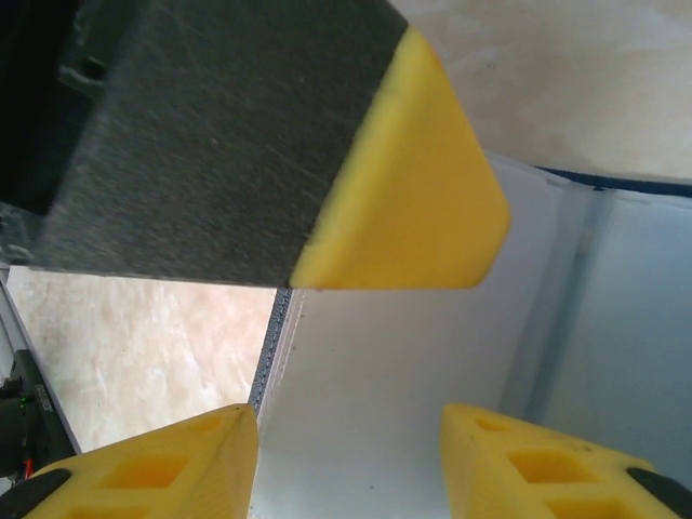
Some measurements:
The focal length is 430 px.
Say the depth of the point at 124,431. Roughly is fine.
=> 26 centimetres
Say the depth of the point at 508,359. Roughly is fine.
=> 11 centimetres
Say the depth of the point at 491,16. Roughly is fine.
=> 13 centimetres
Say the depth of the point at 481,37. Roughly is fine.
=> 13 centimetres
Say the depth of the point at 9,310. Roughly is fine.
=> 50 centimetres
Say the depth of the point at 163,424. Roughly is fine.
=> 23 centimetres
